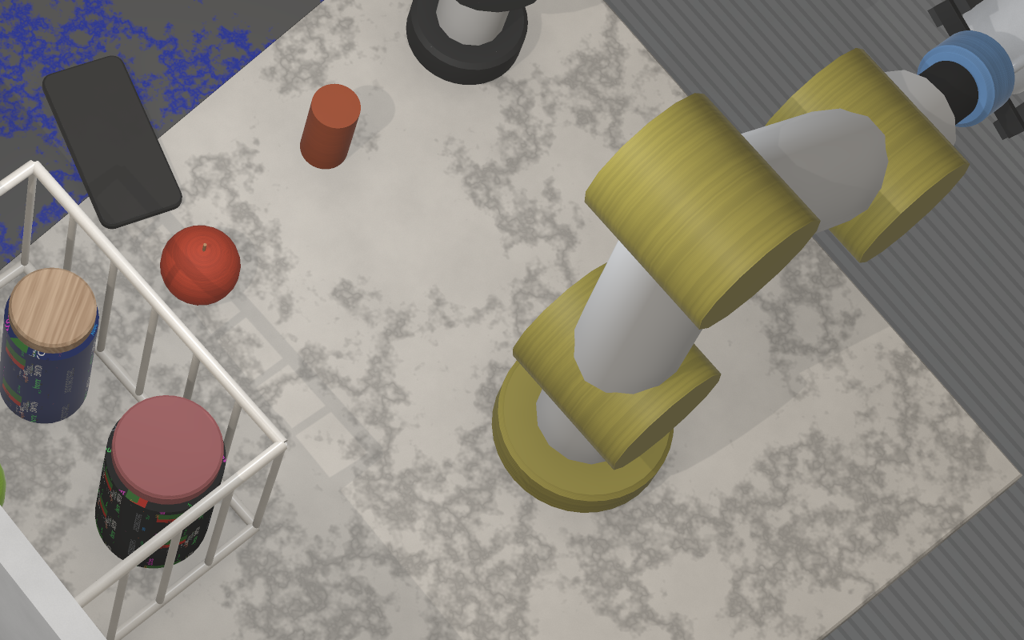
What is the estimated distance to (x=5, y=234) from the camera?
2351 millimetres

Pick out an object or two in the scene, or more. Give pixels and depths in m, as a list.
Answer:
- cylinder [330,126]: 2.361 m

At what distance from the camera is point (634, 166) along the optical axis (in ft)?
6.419

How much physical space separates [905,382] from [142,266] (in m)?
0.630

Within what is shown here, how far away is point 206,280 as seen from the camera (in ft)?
7.594

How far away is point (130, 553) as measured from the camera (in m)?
2.239

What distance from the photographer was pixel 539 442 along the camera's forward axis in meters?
2.330

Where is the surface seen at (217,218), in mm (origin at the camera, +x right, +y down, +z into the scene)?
(-237, -81, 2393)

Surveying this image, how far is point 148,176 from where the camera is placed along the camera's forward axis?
238.5 centimetres

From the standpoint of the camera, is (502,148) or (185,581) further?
(502,148)

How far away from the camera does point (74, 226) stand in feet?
7.179

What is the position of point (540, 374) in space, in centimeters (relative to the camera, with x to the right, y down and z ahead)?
(2.1, 4.1, 223.5)

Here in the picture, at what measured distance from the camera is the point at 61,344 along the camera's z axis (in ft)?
7.089

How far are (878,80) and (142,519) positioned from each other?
62.5 centimetres

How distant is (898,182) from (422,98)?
19.30 inches

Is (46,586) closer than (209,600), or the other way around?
(46,586)

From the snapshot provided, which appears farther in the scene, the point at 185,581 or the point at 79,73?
the point at 79,73

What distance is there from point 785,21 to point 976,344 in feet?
1.491
